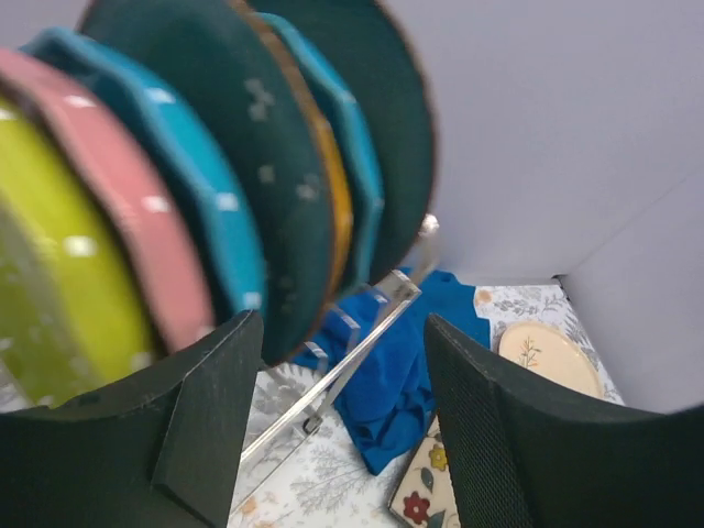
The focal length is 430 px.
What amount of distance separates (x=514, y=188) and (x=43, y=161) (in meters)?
0.672

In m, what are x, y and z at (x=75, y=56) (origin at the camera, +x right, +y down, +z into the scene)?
(-0.106, -0.084, 0.169)

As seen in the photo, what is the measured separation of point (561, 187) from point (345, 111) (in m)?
0.625

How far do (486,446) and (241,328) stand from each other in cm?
7.2

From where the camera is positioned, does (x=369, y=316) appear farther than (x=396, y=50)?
Yes

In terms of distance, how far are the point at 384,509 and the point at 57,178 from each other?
0.573 meters

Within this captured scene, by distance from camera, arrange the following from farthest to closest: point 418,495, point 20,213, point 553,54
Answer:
1. point 418,495
2. point 553,54
3. point 20,213

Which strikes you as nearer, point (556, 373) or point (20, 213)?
point (20, 213)

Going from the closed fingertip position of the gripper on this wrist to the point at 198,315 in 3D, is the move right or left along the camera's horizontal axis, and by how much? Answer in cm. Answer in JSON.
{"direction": "left", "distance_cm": 5.4}

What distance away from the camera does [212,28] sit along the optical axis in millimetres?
186

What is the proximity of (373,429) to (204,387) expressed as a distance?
0.543 meters

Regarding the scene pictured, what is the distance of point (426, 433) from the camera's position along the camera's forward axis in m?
0.630

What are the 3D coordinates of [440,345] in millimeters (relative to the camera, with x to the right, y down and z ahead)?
(27, 21, 119)

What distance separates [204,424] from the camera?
0.296ft

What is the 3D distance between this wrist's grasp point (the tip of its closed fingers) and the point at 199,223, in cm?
6.5

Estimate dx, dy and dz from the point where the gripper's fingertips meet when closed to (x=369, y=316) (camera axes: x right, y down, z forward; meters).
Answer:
(0.042, 0.058, 0.532)

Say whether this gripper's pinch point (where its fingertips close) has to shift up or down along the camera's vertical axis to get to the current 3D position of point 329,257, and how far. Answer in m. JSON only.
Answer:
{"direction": "up", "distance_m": 0.022}

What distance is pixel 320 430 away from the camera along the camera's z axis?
1.989 feet

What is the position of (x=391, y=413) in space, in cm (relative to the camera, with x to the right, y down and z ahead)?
(6.9, 20.9, 62.2)

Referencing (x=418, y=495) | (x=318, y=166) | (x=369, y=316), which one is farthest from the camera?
(x=369, y=316)

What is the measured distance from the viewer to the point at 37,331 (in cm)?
23.1

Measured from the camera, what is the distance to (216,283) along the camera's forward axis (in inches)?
6.83

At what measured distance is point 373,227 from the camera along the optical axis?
0.232 metres

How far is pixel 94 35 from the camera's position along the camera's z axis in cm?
22.3

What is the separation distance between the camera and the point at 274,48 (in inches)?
6.65

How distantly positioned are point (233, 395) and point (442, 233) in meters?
0.677

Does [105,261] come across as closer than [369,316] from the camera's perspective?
Yes
